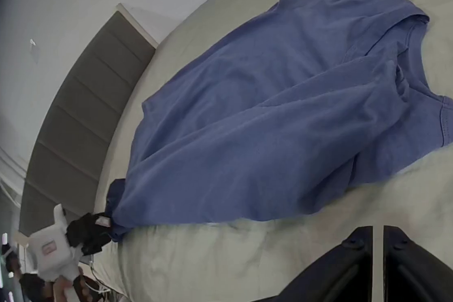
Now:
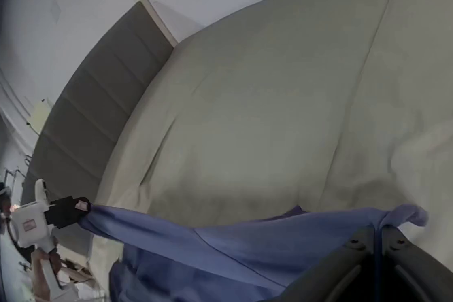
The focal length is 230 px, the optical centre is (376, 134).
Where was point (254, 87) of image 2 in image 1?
[239, 20]
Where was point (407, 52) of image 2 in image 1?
out of view
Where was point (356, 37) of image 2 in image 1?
out of view
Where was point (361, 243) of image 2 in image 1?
on the gripper
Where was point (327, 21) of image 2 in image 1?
out of view
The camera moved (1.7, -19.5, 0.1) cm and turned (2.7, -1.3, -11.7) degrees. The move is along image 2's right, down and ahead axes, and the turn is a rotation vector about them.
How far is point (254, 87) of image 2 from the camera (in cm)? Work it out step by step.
Same point in image 1: (239, 20)
Lens distortion: too large to triangulate
Depth by eye ≈ 44.2 cm
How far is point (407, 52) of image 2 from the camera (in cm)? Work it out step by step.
Same point in image 1: out of view, so can't triangulate
Depth by eye ≈ 41.3 cm
